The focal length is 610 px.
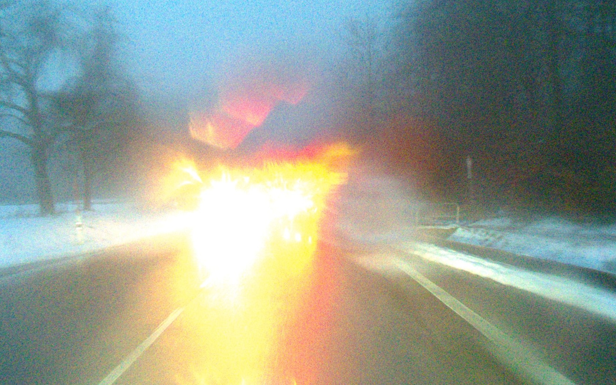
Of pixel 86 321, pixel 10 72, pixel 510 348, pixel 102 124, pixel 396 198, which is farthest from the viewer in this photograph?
pixel 396 198

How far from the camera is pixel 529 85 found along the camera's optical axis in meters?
23.0

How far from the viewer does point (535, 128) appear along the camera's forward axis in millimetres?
22026

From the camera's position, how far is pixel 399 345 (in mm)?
6374

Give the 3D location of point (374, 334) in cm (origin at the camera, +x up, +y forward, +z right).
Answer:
(-151, 681, 75)

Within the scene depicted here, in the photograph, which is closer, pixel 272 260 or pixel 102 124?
pixel 272 260

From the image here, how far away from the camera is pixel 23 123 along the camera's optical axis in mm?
26398

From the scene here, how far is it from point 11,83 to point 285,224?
14714 millimetres

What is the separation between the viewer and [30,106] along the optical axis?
25727 mm

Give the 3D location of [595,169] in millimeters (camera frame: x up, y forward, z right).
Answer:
(692, 19286, 9068)

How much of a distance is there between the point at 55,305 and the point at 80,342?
2.64 meters

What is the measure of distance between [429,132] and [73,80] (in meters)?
19.4

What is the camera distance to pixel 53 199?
2613 centimetres

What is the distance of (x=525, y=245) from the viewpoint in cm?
1938

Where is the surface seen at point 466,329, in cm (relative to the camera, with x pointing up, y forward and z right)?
(-157, 731, 190)

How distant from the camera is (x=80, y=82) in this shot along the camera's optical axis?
24536mm

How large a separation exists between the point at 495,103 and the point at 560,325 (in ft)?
52.7

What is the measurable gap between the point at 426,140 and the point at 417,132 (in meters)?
0.73

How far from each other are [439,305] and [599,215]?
12988 mm

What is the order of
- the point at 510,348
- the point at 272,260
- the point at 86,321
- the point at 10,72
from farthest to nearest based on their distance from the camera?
the point at 10,72 → the point at 272,260 → the point at 86,321 → the point at 510,348

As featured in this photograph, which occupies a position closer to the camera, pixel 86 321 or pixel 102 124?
pixel 86 321

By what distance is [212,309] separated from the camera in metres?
8.24
